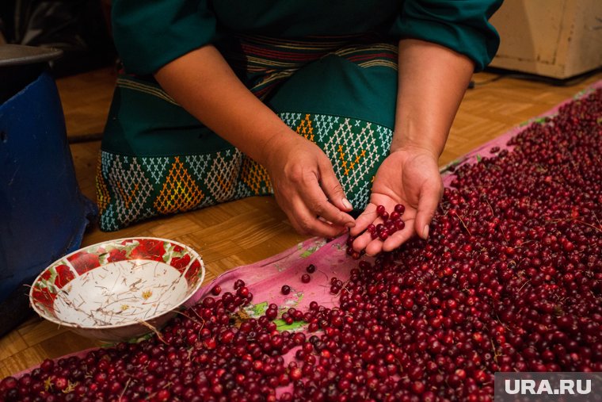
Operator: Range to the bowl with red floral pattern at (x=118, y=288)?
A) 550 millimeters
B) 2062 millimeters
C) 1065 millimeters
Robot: C
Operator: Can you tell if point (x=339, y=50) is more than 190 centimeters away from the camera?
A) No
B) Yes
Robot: A
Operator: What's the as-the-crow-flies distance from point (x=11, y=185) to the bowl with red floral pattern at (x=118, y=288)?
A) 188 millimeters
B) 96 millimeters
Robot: A
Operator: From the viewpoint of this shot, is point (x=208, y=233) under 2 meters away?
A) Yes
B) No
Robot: A
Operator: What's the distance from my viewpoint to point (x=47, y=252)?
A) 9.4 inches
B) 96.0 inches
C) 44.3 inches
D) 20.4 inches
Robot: C
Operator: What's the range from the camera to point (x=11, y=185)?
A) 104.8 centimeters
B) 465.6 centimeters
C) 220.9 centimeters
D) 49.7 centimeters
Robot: A
